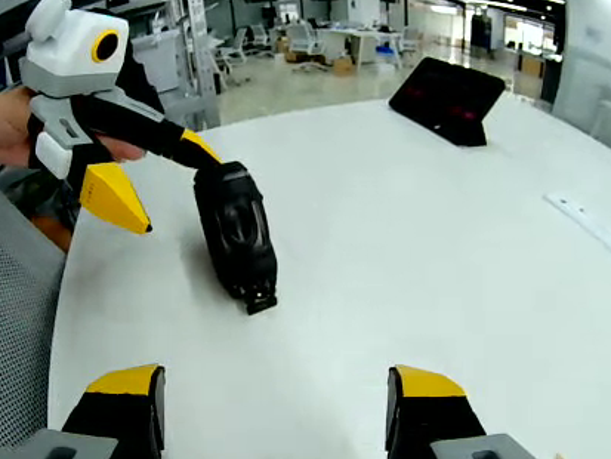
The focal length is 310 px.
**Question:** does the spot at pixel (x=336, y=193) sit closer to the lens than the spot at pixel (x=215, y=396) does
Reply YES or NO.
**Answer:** NO.

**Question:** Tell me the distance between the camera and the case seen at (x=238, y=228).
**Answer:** 21.8 cm, roughly.

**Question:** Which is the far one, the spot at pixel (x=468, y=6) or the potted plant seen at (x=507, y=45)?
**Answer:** I can't tell, because I don't see any potted plant.

